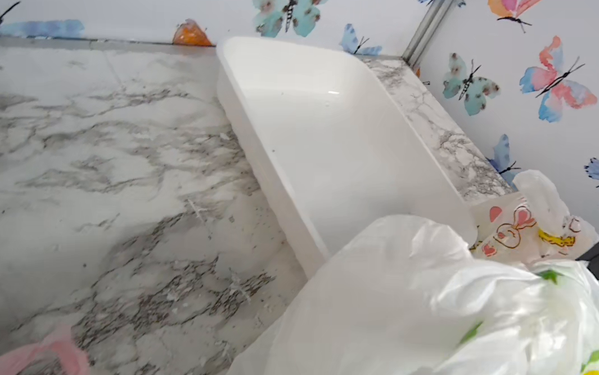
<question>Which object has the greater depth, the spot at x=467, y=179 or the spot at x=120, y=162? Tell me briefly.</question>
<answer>The spot at x=467, y=179 is further.</answer>
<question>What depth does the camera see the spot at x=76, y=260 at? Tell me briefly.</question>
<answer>Looks like 35.4 centimetres.</answer>
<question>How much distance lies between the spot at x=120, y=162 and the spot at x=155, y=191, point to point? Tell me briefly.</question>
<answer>That's roughly 4.3 centimetres.</answer>
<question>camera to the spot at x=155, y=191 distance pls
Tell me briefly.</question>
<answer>41.7 centimetres.</answer>
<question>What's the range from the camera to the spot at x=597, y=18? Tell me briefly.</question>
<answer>Around 60.3 centimetres.</answer>
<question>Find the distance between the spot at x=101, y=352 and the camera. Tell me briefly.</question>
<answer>About 31.8 centimetres.</answer>
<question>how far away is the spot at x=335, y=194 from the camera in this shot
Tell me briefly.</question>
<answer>That's 50.2 centimetres.</answer>
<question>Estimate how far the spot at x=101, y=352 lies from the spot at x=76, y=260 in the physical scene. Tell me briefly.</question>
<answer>That's roughly 7.6 centimetres.</answer>
